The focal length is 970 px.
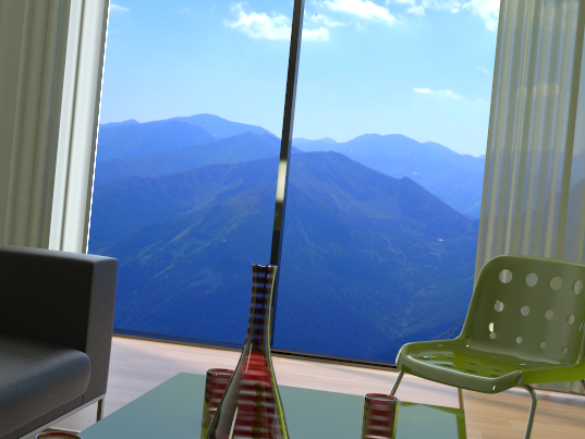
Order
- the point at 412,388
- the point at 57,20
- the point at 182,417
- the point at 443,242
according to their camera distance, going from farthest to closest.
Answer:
the point at 443,242, the point at 57,20, the point at 412,388, the point at 182,417

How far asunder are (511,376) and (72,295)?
54.0 inches

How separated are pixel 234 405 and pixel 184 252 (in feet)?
31.9

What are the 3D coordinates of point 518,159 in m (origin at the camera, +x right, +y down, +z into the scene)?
(1.15, -0.31, 4.98)

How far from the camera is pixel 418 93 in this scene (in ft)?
37.3

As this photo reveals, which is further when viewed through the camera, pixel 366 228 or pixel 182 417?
pixel 366 228

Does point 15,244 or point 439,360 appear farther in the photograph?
point 15,244

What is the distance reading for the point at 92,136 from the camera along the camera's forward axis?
5.36m

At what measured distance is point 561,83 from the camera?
196 inches

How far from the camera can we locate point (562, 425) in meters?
4.27

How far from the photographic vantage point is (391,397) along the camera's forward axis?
84.4 inches

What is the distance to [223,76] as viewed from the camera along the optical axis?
11.5m

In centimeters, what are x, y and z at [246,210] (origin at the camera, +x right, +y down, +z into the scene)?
(-55, -11, 1153)

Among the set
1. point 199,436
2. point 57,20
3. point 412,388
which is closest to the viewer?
point 199,436

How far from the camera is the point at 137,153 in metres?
11.3

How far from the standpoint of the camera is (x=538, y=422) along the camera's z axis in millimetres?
4288

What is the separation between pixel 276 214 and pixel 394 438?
10.9 ft

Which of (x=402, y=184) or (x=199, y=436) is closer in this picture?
(x=199, y=436)

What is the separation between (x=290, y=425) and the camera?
7.47 feet

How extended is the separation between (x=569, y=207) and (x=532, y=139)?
39cm

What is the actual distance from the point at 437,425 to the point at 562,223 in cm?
277

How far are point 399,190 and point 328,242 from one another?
104cm

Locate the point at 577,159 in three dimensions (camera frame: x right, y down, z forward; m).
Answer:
(1.45, -0.30, 4.96)
